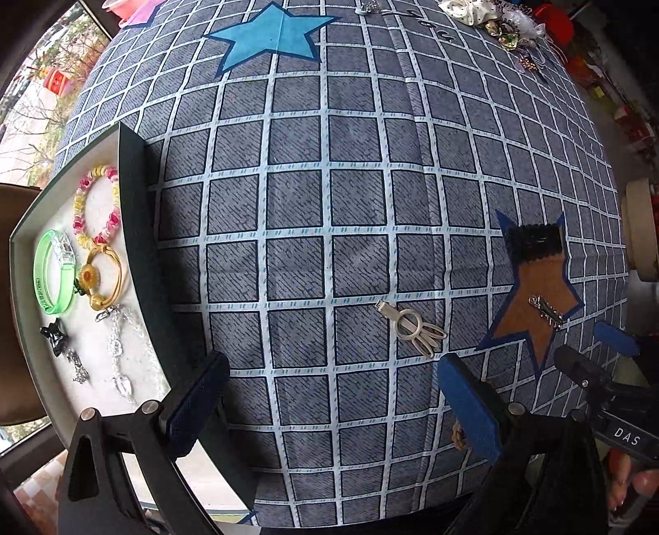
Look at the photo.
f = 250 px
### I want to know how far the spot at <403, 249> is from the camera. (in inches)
It's roughly 6.0 inches from the lens.

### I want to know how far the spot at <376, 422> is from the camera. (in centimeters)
It's 15.7 centimeters away.

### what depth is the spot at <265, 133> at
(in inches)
It's about 5.7 inches away.

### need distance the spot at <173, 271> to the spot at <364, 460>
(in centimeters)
About 19.1 centimeters apart.

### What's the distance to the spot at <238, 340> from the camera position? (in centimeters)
14.6 centimeters or so.

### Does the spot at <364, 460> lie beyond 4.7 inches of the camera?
Yep.

